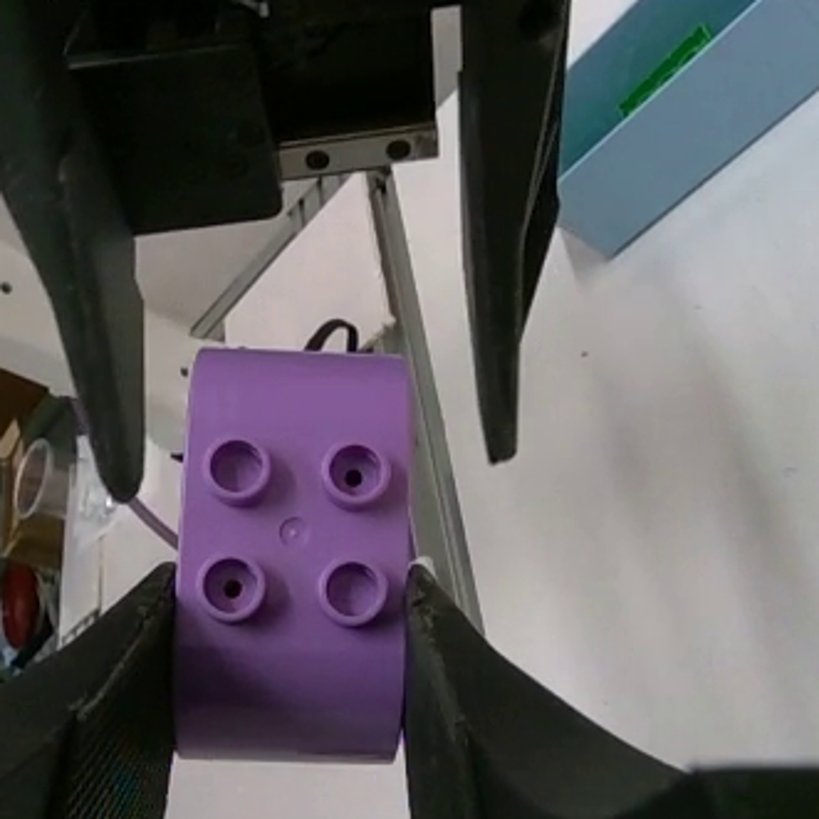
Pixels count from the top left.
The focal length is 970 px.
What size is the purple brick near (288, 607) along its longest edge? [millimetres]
about 58 millimetres
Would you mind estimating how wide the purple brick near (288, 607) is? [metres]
about 0.031 metres
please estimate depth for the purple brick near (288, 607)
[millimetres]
about 130 millimetres
